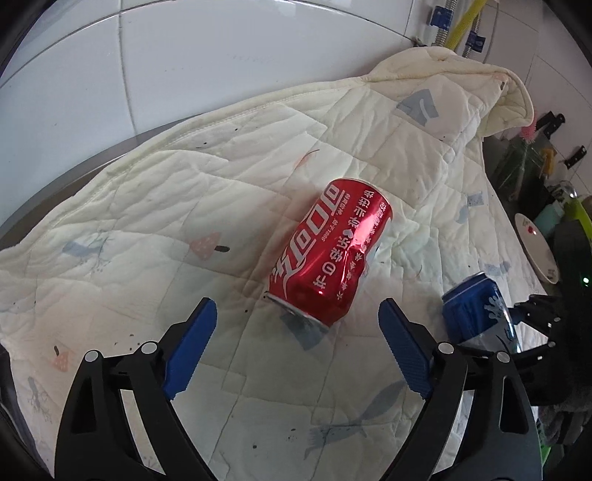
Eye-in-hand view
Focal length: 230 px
Measuring x from the photo's centre, increasing to the left, is the quilted cream cloth at pixel (185, 192)'s horizontal error positive or negative?
positive
Suppose the image is cut in two down the middle and only the right piece is saved. Is the part of the quilted cream cloth at pixel (185, 192) in the saved piece?
no
